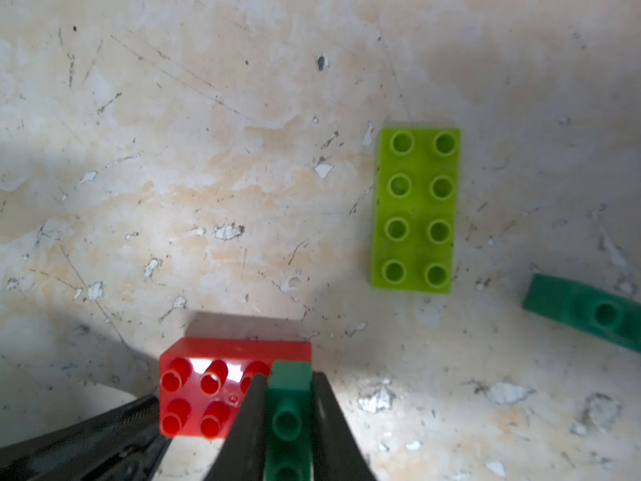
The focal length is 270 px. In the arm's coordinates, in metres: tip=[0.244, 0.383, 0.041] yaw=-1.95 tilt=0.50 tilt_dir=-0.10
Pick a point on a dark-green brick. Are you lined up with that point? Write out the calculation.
Dark-green brick: pixel (289, 417)
Spot straight below the gripper: (283, 388)
Gap right in the image ≈ 0.004 m
Gap up in the image ≈ 0.001 m
Image right, in the arm's axes = (cos(yaw), sin(yaw)) = (cos(-1.95), sin(-1.95)) = (-0.370, -0.929)
Image up, in the arm's axes = (-sin(yaw), cos(yaw)) = (0.929, -0.370)
Move = gap right × image right + gap up × image up = 0.004 × (-0.370, -0.929) + 0.001 × (0.929, -0.370) = (-0.001, -0.004) m
New position = tip + move = (0.244, 0.383) + (-0.001, -0.004) = (0.243, 0.379) m
Distance to move = √((-0.001)² + (-0.004)²) = 0.004 m
Lined up (within 0.02 m)? 0.004 < 0.02, so yes
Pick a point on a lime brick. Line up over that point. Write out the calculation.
Lime brick: pixel (414, 208)
Spot straight below the gripper: (283, 388)
Gap right in the image ≈ 0.050 m
Gap up in the image ≈ 0.061 m
Image right, in the arm's axes = (cos(yaw), sin(yaw)) = (cos(-1.95), sin(-1.95)) = (-0.370, -0.929)
Image up, in the arm's axes = (-sin(yaw), cos(yaw)) = (0.929, -0.370)
Move = gap right × image right + gap up × image up = 0.050 × (-0.370, -0.929) + 0.061 × (0.929, -0.370) = (0.038, -0.069) m
New position = tip + move = (0.244, 0.383) + (0.038, -0.069) = (0.282, 0.314) m
Distance to move = √(0.038² + (-0.069)²) = 0.079 m
Lined up already (within 0.02 m)? 0.079 ≥ 0.02, so no
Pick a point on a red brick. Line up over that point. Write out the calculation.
Red brick: pixel (201, 390)
Spot straight below the gripper: (283, 388)
Gap right in the image ≈ -0.034 m
Gap up in the image ≈ -0.007 m
Image right, in the arm's axes = (cos(yaw), sin(yaw)) = (cos(-1.95), sin(-1.95)) = (-0.370, -0.929)
Image up, in the arm's axes = (-sin(yaw), cos(yaw)) = (0.929, -0.370)
Move = gap right × image right + gap up × image up = -0.034 × (-0.370, -0.929) + (-0.007) × (0.929, -0.370) = (0.006, 0.034) m
New position = tip + move = (0.244, 0.383) + (0.006, 0.034) = (0.250, 0.417) m
Distance to move = √(0.006² + 0.034²) = 0.035 m
Lined up already (within 0.02 m)? 0.035 ≥ 0.02, so no
